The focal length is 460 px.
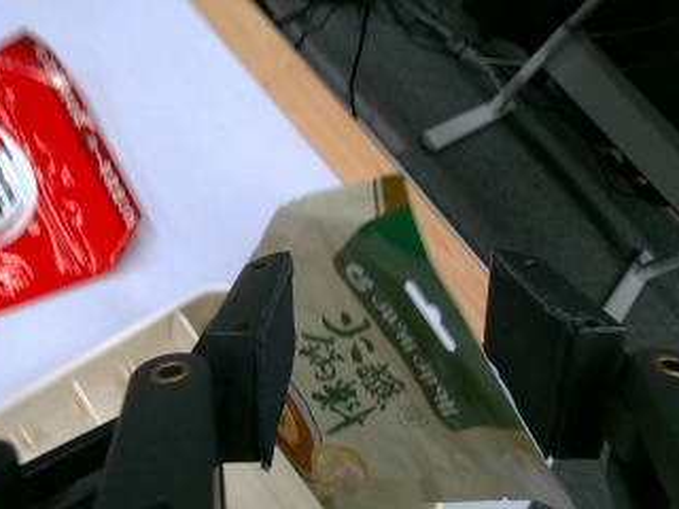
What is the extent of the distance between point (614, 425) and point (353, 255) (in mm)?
100

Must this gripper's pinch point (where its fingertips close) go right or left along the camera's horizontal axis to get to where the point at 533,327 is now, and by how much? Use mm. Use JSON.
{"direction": "right", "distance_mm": 22}

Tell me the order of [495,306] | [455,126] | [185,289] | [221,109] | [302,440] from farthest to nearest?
[455,126]
[221,109]
[185,289]
[302,440]
[495,306]

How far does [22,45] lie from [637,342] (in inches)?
64.06

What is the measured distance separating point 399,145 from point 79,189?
1.20 meters

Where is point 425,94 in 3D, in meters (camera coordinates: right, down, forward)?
(0.288, -0.536, 1.534)

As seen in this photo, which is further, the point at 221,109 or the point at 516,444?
the point at 221,109

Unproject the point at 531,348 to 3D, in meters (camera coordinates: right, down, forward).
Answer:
(0.034, 0.017, 0.081)

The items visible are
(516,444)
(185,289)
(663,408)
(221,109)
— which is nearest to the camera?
(663,408)

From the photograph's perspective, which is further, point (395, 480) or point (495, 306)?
point (395, 480)

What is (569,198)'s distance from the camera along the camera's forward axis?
5.210 feet

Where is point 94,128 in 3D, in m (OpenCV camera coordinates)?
(-0.149, -0.077, 0.284)

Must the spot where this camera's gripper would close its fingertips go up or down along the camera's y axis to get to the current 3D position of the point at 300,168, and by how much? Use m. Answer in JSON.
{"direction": "up", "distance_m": 0.072}

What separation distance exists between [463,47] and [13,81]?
174.2 cm

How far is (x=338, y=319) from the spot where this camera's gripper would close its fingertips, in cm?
7.7

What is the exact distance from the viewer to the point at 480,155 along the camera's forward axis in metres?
1.50

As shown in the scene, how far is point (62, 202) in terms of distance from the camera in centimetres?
26.5

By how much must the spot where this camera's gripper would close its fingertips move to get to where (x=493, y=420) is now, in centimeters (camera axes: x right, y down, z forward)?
(3.5, 4.4, 2.7)

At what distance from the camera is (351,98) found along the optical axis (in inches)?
54.40

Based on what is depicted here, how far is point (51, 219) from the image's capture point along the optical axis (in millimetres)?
260

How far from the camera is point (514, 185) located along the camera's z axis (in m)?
1.50

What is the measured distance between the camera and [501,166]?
1.52 metres

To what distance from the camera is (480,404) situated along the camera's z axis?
141 millimetres

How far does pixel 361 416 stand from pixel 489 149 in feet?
4.89

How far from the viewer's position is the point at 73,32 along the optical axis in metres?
0.33

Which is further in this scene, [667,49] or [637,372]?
[667,49]

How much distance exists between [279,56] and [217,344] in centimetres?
39.9
